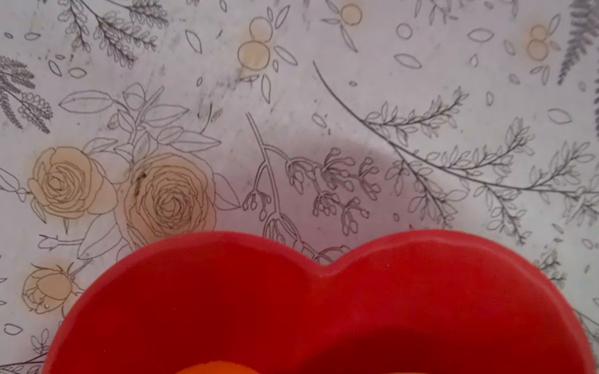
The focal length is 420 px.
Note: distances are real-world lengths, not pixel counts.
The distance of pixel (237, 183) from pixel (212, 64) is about two inches.
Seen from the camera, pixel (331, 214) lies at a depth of seven inches.
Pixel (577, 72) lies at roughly eight inches from the camera.
